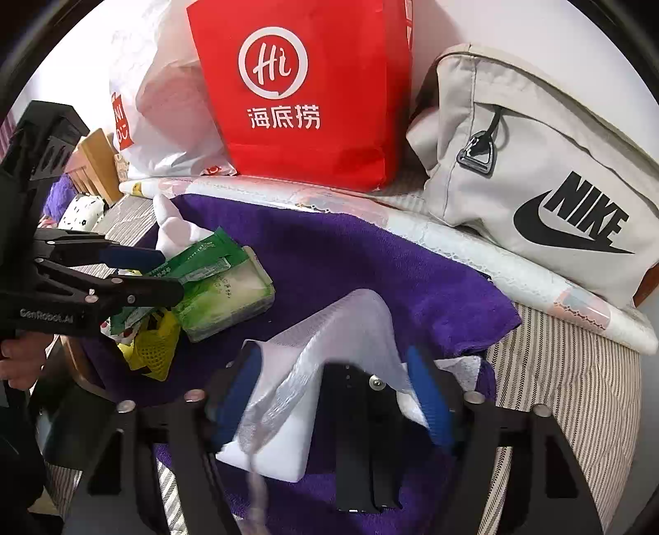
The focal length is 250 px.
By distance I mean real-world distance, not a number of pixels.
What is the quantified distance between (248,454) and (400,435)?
8.6cm

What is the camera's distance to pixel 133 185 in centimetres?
31.8

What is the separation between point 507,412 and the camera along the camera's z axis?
2.55 inches

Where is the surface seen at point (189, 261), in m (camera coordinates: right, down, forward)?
(-0.116, -0.015, 0.178)

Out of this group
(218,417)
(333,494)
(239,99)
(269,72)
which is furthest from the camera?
(239,99)

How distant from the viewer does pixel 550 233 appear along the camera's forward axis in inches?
5.96

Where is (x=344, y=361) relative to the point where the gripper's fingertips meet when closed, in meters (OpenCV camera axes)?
(0.005, 0.011, 0.015)

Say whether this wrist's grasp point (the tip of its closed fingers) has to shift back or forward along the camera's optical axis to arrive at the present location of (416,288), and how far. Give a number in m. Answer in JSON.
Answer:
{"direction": "forward", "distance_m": 0.045}

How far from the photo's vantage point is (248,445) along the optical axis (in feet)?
0.363

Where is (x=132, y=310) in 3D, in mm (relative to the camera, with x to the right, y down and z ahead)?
(-145, 22, 138)

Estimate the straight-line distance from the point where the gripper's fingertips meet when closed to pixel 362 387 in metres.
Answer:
0.032

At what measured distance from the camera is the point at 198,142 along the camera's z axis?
0.937 feet

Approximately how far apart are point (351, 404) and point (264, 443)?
5.4 cm

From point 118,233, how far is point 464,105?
48.7cm

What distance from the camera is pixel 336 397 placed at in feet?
0.452

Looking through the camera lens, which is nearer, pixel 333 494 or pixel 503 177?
pixel 333 494

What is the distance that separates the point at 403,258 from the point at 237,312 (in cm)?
12.4

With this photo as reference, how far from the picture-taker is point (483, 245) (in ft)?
0.592

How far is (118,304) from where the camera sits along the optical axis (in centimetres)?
10.2

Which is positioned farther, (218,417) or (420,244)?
(420,244)

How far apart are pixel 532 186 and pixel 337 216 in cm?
16.3

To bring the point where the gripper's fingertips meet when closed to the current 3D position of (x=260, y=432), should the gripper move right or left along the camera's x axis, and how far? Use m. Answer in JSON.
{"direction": "left", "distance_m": 0.041}

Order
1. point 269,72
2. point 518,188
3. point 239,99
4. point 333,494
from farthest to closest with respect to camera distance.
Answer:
1. point 239,99
2. point 269,72
3. point 518,188
4. point 333,494

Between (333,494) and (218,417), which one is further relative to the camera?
(333,494)

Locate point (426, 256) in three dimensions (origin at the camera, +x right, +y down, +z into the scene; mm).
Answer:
(65, -17, 171)

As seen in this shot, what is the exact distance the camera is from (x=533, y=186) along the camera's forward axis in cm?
14.4

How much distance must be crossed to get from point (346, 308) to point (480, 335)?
0.087m
